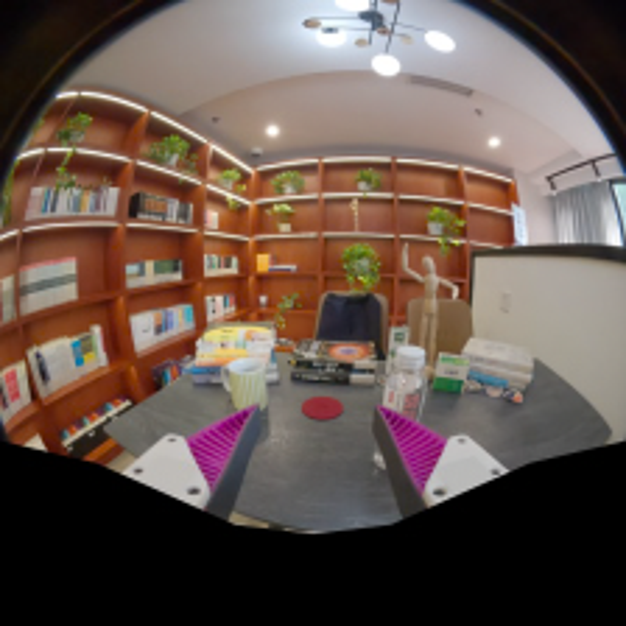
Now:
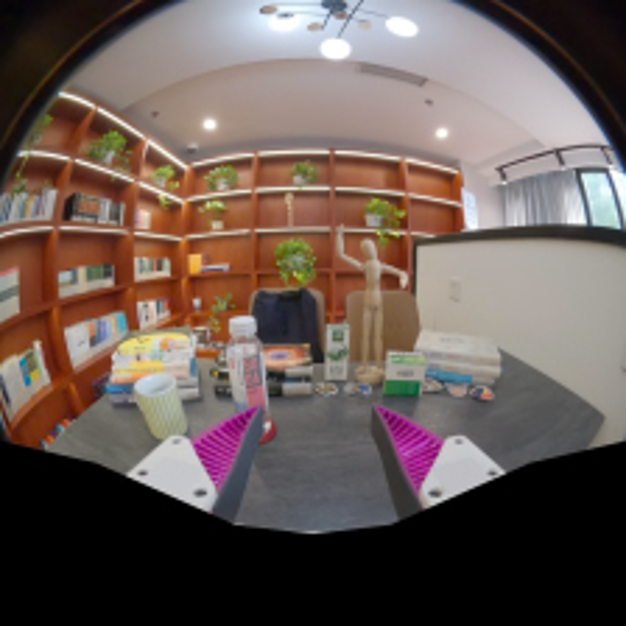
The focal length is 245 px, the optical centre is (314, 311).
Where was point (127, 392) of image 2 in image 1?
[210, 373]
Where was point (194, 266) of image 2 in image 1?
[261, 266]
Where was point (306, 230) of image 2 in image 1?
[371, 236]
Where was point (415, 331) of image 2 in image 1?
[466, 337]
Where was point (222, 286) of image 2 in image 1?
[289, 285]
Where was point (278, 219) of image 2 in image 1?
[344, 224]
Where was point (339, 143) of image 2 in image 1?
[400, 152]
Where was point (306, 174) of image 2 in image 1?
[370, 181]
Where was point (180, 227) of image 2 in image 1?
[248, 228]
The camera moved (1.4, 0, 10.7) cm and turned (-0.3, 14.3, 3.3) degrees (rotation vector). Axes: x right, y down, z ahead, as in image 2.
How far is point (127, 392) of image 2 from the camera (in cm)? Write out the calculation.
Same point in image 1: (210, 373)
Lens distortion: too large to triangulate
Depth by eye ≈ 38.9 cm
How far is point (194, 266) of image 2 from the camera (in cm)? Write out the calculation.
Same point in image 1: (261, 266)
Lens distortion: too large to triangulate
Depth by eye ≈ 238.9 cm
